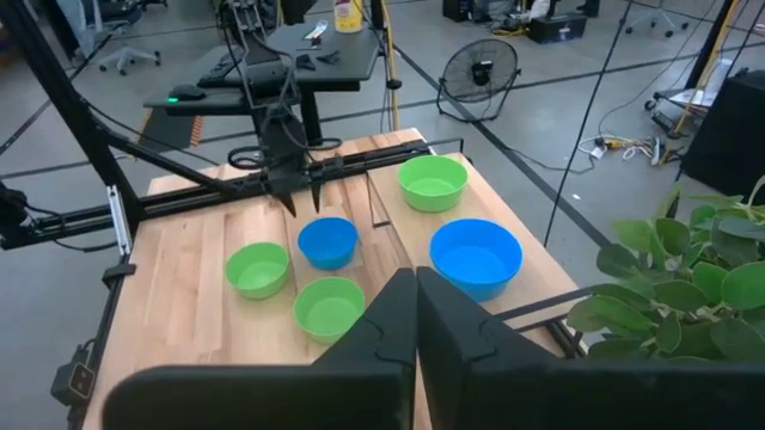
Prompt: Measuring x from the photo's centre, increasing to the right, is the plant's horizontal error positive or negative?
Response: positive

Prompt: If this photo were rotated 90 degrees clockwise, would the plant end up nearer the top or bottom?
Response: bottom

